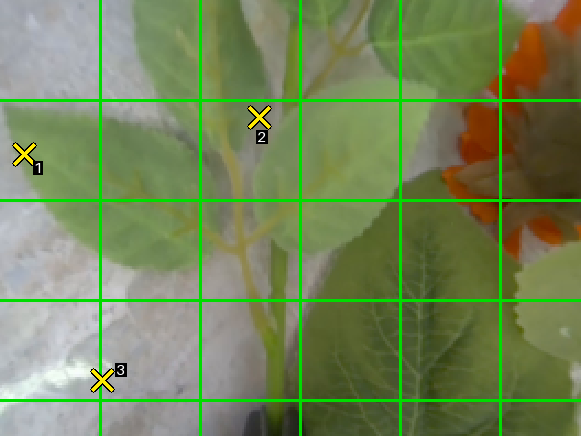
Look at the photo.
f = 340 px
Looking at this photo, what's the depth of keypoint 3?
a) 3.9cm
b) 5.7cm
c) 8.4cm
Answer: c)
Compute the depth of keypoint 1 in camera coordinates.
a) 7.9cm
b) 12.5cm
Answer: a)
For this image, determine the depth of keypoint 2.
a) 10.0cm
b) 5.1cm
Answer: a)
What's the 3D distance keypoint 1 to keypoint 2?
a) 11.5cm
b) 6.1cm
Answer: b)
